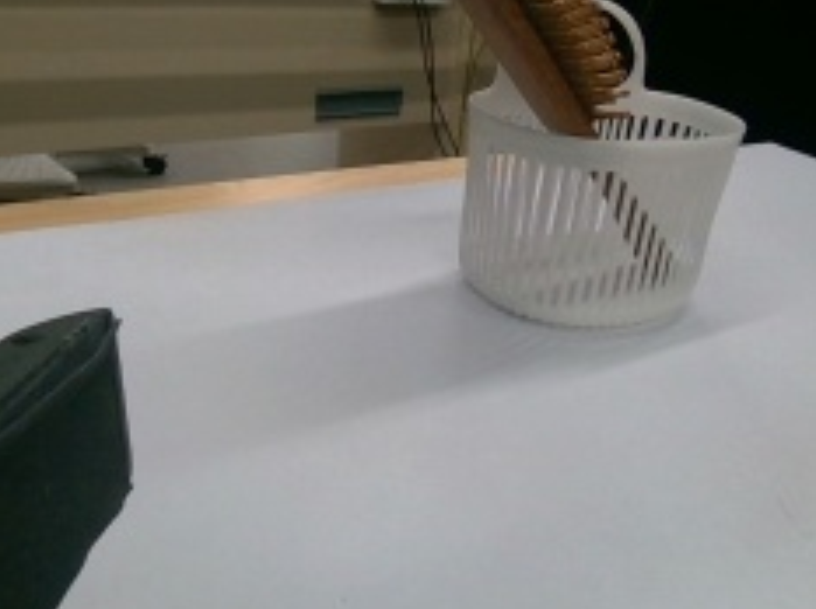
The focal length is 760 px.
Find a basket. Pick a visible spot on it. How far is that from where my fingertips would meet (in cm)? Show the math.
Where the fingertips would meet: at (468, 341), depth ≈ 11.4 cm
Basket: at (590, 211), depth ≈ 33.0 cm
Ahead = object depth - fingertip depth = 33.0 - 11.4 = 21.6 cm
Right of the fingertips ≈ 7.1 cm
Down from the fingertips ≈ -4.2 cm
Distance = sqrt(ahead^2 + right^2 + down^2) = sqrt(21.6^2 + 7.1^2 + (-4.2)^2) = 23.1 cm
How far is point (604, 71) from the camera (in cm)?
30.8
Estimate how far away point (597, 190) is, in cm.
32.5
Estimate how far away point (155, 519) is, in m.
0.23
